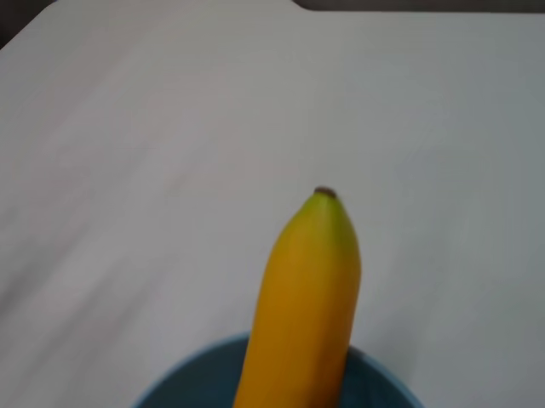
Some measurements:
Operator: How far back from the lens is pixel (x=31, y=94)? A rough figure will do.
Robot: ~62 centimetres
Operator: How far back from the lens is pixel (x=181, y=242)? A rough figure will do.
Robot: ~39 centimetres
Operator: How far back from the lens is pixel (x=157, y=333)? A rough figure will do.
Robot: ~35 centimetres
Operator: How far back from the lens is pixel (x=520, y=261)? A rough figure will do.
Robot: ~30 centimetres
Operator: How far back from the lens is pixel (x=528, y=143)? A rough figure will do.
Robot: ~35 centimetres
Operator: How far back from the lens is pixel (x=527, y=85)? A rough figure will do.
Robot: ~38 centimetres
